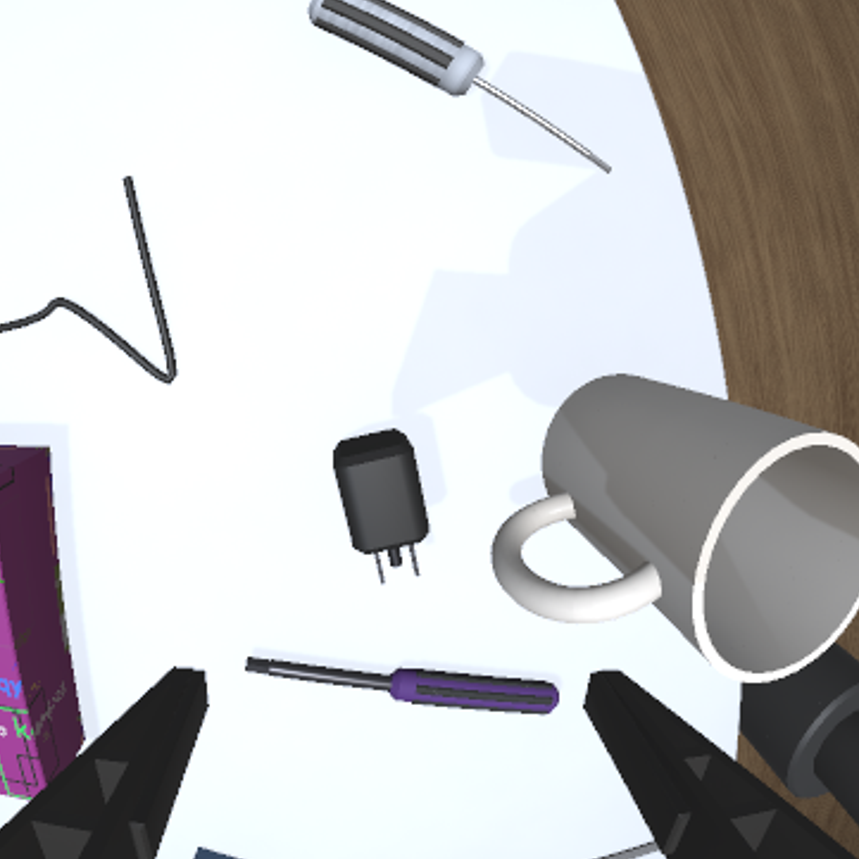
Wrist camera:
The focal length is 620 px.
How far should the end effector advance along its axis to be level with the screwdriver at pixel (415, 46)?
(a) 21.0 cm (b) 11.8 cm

b

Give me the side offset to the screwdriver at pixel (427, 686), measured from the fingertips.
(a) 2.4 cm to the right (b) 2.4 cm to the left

a

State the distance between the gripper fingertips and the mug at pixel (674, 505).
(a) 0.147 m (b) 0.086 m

b

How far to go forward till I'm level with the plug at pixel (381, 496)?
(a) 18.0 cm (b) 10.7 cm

b

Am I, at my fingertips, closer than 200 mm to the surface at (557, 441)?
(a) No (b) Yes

b

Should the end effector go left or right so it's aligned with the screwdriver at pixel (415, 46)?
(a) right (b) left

a

